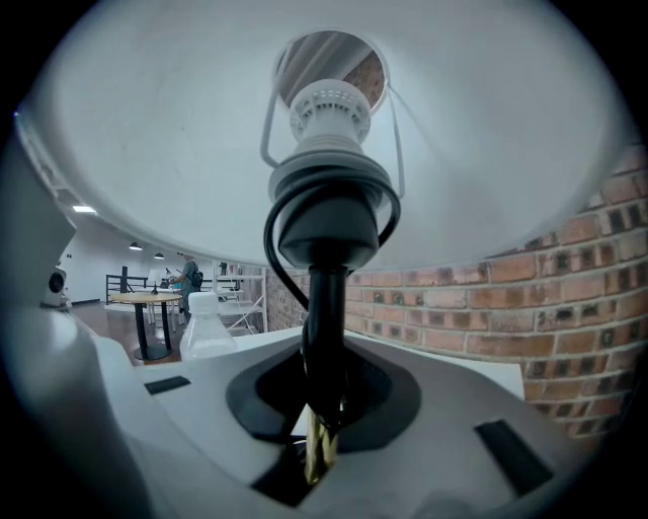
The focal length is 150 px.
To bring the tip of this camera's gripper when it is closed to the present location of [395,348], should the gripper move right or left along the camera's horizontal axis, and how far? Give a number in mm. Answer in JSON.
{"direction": "right", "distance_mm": 229}

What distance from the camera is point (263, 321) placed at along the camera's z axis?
1.757 meters

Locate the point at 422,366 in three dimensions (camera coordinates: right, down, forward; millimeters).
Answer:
(245, 277, 299)

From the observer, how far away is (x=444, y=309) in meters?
0.340

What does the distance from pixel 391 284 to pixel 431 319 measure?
0.170 meters

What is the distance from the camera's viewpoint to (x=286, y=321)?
1.253 meters

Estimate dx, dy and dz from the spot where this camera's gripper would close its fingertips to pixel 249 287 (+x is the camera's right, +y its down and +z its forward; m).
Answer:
(-1.426, 0.517, 2.557)

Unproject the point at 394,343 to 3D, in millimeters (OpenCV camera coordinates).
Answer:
(232, 292, 453)

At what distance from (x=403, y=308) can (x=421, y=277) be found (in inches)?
4.62

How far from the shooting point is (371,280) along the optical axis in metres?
0.560

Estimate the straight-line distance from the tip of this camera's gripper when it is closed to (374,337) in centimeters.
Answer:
52.1

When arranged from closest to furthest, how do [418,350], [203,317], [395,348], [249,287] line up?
[203,317] → [418,350] → [395,348] → [249,287]

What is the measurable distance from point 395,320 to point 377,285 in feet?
0.458

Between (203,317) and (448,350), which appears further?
(448,350)

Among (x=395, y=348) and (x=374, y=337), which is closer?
(x=395, y=348)

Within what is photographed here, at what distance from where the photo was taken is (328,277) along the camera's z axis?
0.080 metres

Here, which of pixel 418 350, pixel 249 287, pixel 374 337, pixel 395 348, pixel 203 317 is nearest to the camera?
pixel 203 317

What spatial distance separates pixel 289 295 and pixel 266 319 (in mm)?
836

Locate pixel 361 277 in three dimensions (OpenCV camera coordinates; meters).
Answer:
(0.144, 0.081, 0.599)

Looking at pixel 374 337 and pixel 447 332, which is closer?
pixel 447 332

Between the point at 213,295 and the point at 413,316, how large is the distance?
0.497m

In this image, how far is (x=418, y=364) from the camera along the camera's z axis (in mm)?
311

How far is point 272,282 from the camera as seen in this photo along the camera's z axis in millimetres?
1607

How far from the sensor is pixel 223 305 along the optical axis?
190.8 centimetres

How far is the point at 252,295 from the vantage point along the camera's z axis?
2421mm

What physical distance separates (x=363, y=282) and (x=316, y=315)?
1.755 ft
